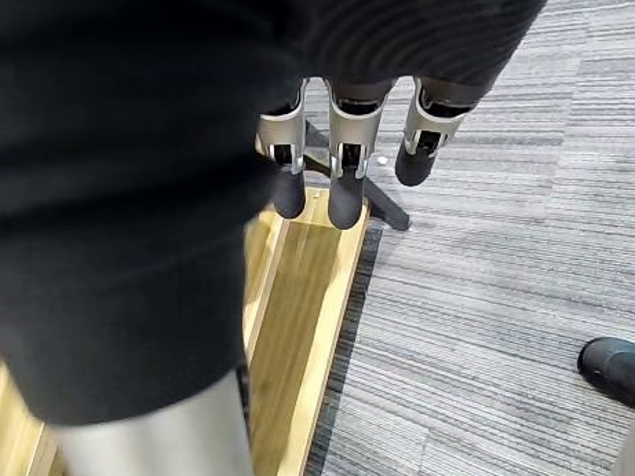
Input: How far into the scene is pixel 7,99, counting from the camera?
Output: approx. 38 millimeters
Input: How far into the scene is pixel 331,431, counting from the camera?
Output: approx. 630 millimeters
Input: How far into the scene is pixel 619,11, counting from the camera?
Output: approx. 556 millimeters
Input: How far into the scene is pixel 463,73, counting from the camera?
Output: approx. 88 millimeters
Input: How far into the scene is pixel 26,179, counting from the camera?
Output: approx. 42 millimeters
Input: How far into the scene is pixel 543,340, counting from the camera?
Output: approx. 514 millimeters
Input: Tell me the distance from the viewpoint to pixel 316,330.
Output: approx. 571 millimeters
